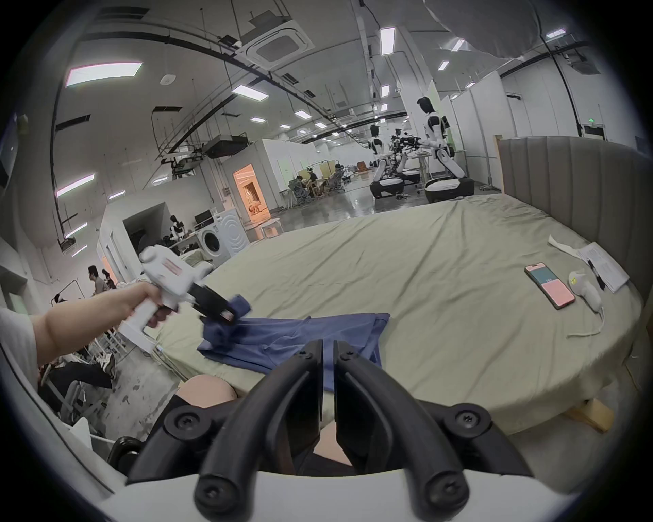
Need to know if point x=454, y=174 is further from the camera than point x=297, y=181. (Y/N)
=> N
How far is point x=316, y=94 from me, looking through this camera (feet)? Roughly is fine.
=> 22
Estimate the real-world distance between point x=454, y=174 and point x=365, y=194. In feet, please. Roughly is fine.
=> 10
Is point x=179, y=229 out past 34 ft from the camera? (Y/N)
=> N
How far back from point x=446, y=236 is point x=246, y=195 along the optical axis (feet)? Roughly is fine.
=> 23
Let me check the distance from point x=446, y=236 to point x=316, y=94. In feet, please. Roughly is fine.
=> 32
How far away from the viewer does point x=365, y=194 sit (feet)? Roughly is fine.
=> 17
